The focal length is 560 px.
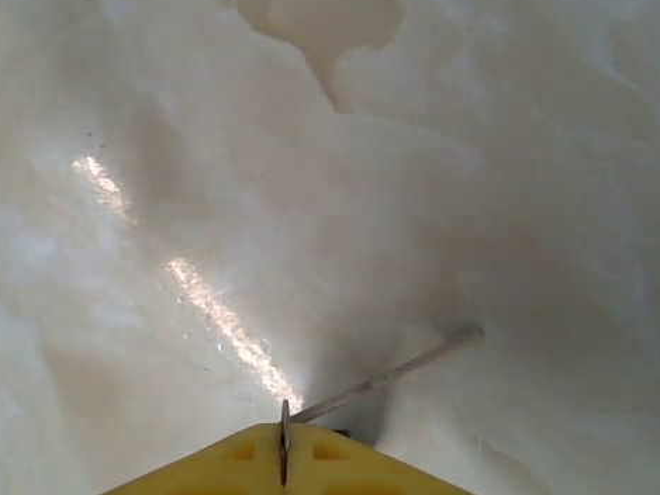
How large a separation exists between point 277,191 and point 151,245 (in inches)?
1.42

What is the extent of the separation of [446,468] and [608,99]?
0.087 metres

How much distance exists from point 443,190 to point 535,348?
0.129ft

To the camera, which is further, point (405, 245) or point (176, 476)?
point (405, 245)

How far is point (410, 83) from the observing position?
0.118m

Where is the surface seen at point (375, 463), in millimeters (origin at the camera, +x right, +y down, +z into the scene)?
(6, 29, 76)

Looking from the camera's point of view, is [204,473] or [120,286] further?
[120,286]

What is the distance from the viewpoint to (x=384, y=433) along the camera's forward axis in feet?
0.436

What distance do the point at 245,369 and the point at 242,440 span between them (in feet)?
0.181

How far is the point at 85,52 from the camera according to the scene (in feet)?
0.426

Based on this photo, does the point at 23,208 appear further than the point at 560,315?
Yes

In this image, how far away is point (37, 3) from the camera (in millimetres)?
130

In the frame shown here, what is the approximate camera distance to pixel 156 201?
0.133 meters

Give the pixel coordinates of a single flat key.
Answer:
(284, 438)

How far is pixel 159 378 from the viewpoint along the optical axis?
5.60 inches

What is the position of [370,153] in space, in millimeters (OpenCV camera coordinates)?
(9, -20, 122)

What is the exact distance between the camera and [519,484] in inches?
5.07

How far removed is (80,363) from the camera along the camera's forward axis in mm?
146
